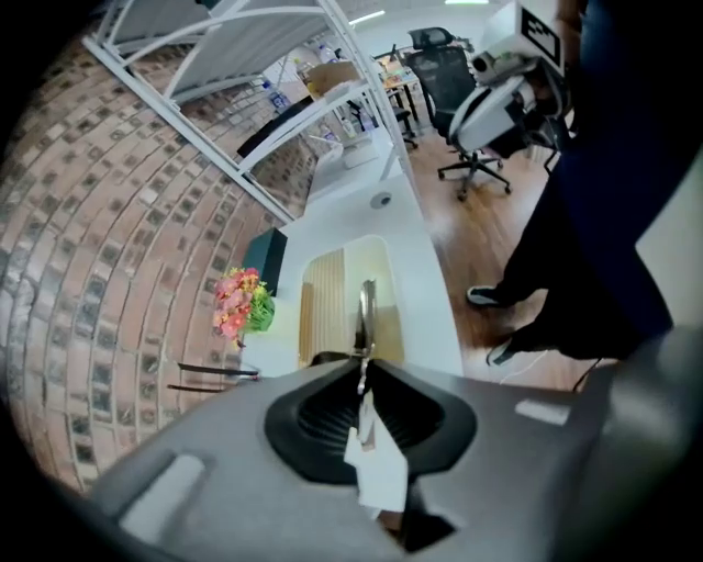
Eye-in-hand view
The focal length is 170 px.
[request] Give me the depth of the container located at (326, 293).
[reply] The depth of the container located at (326, 293) is 22.9 cm.
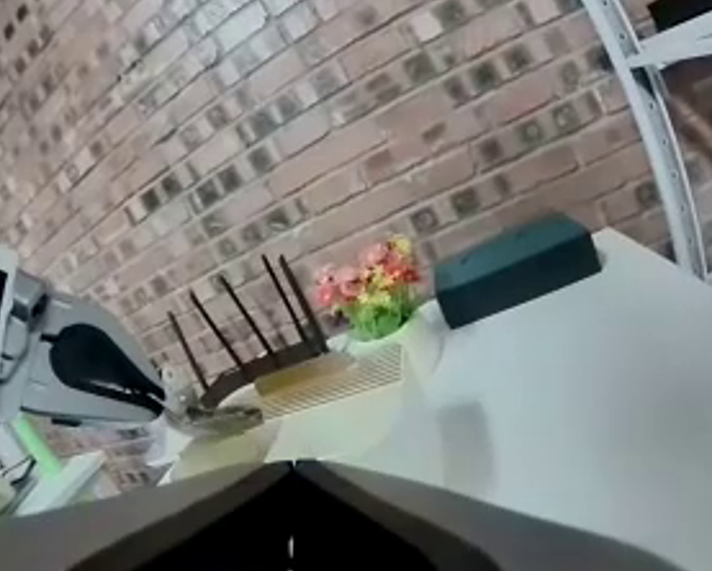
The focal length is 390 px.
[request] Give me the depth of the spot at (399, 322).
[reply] The depth of the spot at (399, 322) is 49.7 cm.
